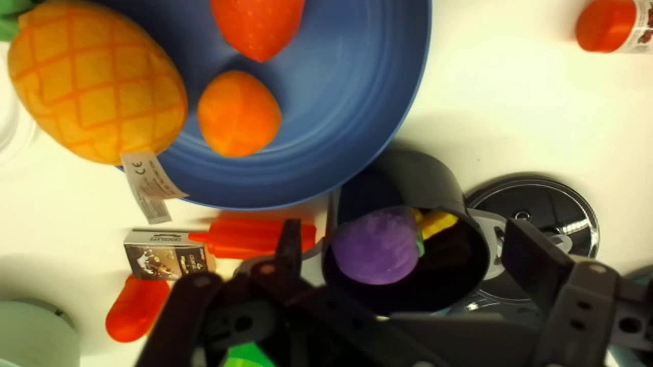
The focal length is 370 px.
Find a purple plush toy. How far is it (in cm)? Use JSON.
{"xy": [377, 247], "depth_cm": 25.4}
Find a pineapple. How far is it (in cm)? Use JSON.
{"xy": [96, 86], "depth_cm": 19.6}
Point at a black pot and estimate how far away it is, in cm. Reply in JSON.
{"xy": [424, 178], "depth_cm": 25.7}
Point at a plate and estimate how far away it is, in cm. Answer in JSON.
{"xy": [393, 77], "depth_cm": 25.3}
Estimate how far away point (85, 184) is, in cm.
33.0
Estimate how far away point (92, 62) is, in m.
0.195
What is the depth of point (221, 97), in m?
0.240
